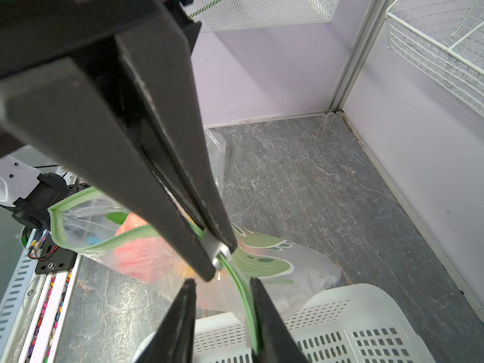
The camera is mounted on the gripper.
the grey zipper slider near <215, 248> camera distance: 9 cm
jaw alignment to the grey zipper slider near <215, 248>: left: 0 cm, up: 2 cm
estimated depth of the green zipper strip near <244, 301>: 8 cm
fingertip-to-green zipper strip near <244, 301> lateral offset: right: 1 cm
